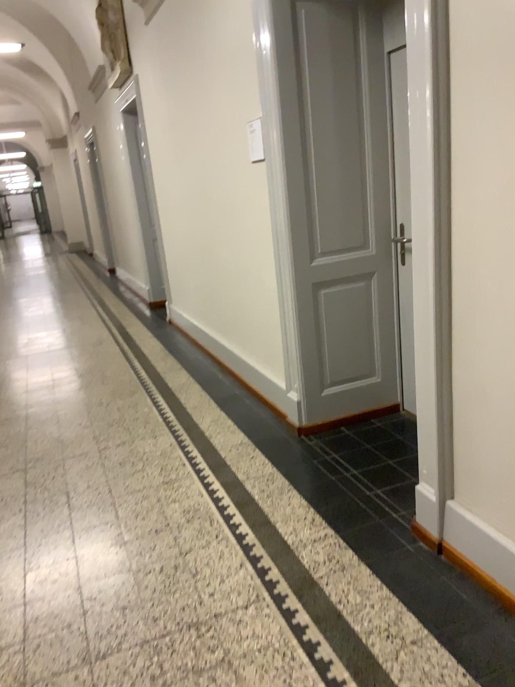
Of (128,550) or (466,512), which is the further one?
(128,550)

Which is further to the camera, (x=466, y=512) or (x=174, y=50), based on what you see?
(x=174, y=50)

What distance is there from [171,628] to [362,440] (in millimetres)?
1550

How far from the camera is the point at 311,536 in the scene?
7.62 feet

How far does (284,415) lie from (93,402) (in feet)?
4.98

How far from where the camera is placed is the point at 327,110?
9.48ft

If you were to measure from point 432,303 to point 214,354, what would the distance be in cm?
298

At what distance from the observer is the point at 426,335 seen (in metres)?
2.00

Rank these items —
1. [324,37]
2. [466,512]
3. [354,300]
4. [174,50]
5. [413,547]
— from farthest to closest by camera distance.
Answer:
[174,50], [354,300], [324,37], [413,547], [466,512]

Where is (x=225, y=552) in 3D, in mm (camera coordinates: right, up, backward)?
(-124, -865, -2281)

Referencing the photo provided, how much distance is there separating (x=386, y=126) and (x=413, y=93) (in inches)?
50.5

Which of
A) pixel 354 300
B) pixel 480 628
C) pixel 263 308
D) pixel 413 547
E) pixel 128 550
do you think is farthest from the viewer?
pixel 263 308

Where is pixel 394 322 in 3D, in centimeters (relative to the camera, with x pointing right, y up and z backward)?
(82, 8, -339)

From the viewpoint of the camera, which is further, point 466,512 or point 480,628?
point 466,512

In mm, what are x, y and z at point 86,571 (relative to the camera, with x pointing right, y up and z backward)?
(-673, -930, -2256)

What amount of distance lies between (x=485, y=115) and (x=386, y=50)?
5.00 feet

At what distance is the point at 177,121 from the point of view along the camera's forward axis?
15.4ft

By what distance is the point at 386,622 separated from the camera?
1.83 m

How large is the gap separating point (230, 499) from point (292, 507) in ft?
0.99

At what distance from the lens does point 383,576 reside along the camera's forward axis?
6.71 feet

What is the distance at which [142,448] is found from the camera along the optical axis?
331 cm

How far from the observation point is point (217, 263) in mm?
4320

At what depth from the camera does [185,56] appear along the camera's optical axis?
417cm
